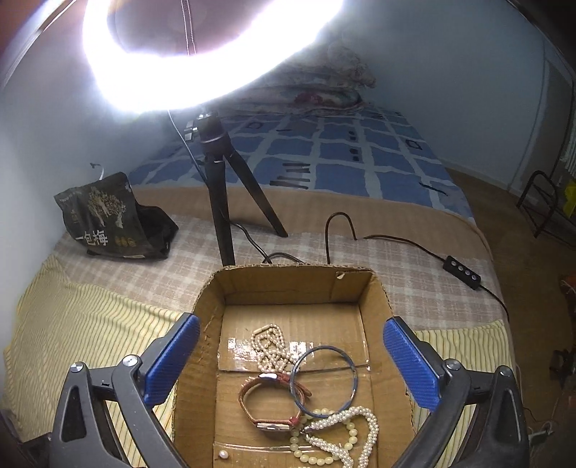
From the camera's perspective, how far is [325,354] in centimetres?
20.4

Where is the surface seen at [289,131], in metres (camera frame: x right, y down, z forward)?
(-0.003, -0.395, 0.667)

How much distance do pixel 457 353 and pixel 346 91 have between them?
909mm

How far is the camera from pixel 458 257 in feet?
0.931

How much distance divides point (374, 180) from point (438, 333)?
0.353 meters

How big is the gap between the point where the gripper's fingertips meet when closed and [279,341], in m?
0.103

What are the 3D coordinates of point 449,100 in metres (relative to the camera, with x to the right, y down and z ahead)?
(1.015, -0.951, 0.886)

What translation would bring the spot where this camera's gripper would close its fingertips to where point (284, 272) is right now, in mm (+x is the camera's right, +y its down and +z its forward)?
(-7, -14, 82)

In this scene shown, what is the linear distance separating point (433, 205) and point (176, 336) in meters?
0.494

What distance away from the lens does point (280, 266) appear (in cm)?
20.6

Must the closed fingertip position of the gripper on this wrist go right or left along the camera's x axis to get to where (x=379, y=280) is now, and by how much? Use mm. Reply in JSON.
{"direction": "right", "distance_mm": 82}

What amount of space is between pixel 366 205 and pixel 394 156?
0.319 metres

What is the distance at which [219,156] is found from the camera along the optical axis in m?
0.203

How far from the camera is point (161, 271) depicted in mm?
285

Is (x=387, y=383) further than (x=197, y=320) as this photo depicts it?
Yes

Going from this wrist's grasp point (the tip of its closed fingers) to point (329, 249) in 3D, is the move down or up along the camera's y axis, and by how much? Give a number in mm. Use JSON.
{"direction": "up", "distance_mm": 37}

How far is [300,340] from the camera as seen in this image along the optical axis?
0.215 meters

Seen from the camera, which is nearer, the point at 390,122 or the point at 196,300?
the point at 196,300

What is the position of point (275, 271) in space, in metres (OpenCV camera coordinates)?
(-0.013, 0.021, 0.210)

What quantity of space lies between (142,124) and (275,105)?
0.541 m

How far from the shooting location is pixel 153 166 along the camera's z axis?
57.1cm

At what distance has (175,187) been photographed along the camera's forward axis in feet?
1.426

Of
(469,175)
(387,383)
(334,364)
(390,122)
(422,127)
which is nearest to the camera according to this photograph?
(387,383)

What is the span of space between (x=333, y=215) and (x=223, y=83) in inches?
10.35

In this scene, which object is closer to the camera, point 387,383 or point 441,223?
point 387,383

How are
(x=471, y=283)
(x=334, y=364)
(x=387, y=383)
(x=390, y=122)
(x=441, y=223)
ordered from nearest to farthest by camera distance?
(x=387, y=383) → (x=334, y=364) → (x=471, y=283) → (x=441, y=223) → (x=390, y=122)

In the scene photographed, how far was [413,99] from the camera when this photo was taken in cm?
97.7
